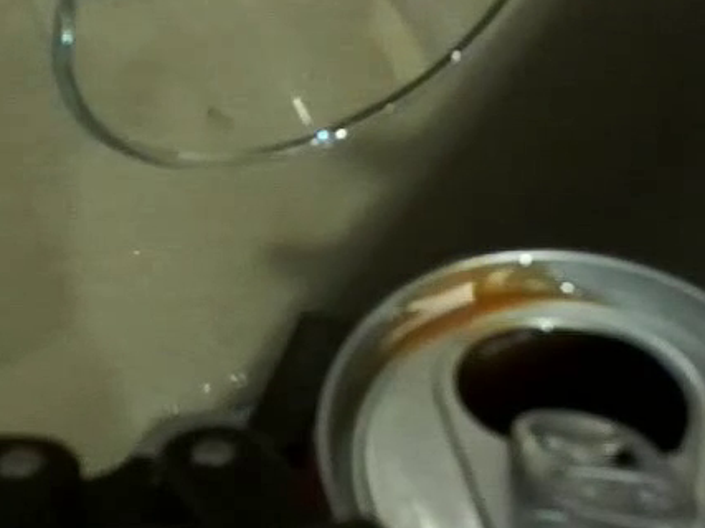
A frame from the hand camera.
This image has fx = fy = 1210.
(1) Please report how much more distance separates the camera from the spot at (659,160) than from the spot at (504,311). Use inches.
Solution: The depth gap between the spot at (504,311) and the farther spot at (659,160) is 19.6 inches.
(2) Please report how much more distance separates the camera from the spot at (613,66) than from the spot at (286,10). Use inches.
Solution: The depth gap between the spot at (286,10) and the farther spot at (613,66) is 14.5 inches.
(3) Please report how much more distance separates the camera from the spot at (190,268) than from the spot at (411,48). Use inches.
Solution: The depth gap between the spot at (411,48) and the farther spot at (190,268) is 13.9 inches.
(4) What's the range from the camera to the spot at (354,292) in inches?
Solution: The depth at the spot at (354,292) is 25.5 inches.
(5) How far would I have to move to get from the spot at (190,268) to the spot at (659,160) in a straight line in inches?
Solution: The spot at (190,268) and the spot at (659,160) sit about 10.7 inches from each other.
